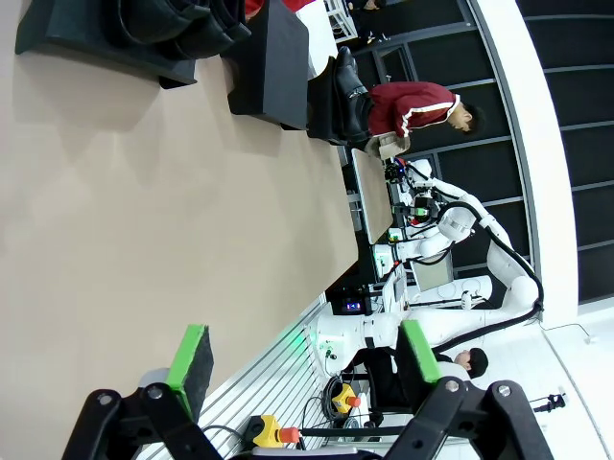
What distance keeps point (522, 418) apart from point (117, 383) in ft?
1.10

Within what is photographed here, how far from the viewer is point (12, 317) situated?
20.1 cm

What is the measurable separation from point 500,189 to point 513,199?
235mm

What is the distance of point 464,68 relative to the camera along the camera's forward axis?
3.98 metres

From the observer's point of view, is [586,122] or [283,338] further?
[586,122]

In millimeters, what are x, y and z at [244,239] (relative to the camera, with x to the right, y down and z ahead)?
(-101, 6, 559)

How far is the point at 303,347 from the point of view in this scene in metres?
1.00

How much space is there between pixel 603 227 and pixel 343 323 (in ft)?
14.70

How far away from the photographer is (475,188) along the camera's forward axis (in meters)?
4.27

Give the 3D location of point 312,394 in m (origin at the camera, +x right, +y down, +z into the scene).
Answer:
(0.018, 0.492, 1.001)

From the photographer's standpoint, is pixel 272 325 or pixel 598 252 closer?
pixel 272 325

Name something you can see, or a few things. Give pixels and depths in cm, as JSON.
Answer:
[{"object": "stands", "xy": [273, 68], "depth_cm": 57.8}]

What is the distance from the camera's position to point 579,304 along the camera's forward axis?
3.71m

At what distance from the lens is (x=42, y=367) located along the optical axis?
21.6 centimetres

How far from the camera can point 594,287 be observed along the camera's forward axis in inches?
141.09

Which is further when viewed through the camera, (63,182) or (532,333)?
(532,333)

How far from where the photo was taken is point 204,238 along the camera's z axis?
0.47 metres

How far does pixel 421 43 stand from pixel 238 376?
16.012 ft
